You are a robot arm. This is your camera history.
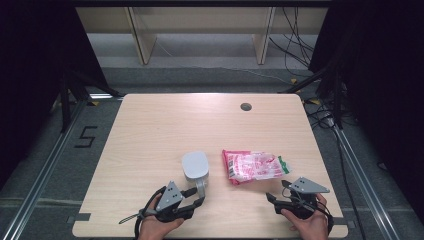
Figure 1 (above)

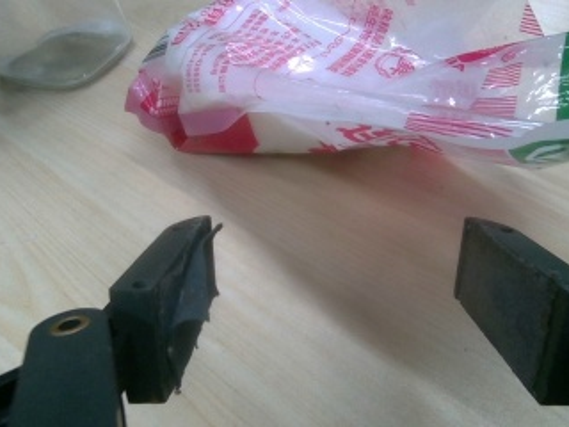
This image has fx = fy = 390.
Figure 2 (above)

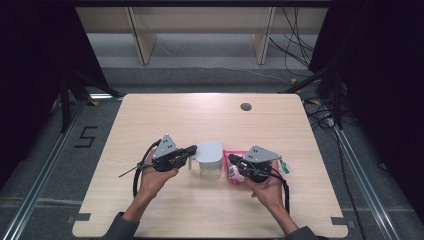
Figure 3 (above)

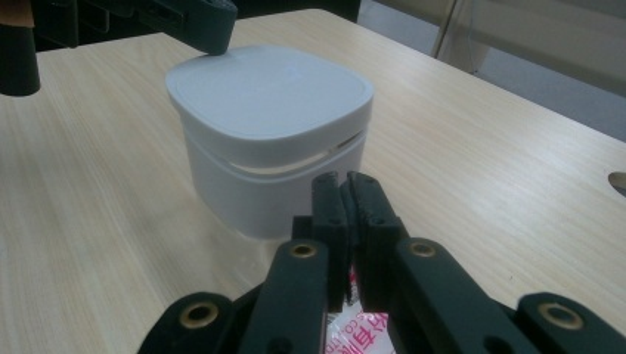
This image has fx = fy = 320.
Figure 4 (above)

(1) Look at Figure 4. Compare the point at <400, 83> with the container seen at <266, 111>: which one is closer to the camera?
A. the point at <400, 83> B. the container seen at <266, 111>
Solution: B
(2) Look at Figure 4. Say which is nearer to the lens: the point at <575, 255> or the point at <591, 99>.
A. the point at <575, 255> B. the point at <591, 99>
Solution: A
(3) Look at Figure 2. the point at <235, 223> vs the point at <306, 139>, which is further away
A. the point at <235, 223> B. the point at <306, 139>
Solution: A
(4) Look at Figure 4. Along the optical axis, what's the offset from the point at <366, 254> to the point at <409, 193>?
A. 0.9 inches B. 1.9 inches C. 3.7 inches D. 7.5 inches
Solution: D
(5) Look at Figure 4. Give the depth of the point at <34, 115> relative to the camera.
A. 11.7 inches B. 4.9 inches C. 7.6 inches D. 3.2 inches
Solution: A
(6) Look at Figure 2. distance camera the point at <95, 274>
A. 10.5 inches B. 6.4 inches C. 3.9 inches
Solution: B
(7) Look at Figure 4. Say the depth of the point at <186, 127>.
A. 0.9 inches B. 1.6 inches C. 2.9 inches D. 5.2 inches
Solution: D
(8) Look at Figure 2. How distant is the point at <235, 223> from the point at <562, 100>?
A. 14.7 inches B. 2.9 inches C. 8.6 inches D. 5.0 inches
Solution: D
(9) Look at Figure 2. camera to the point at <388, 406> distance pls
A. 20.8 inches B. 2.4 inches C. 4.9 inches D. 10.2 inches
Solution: C
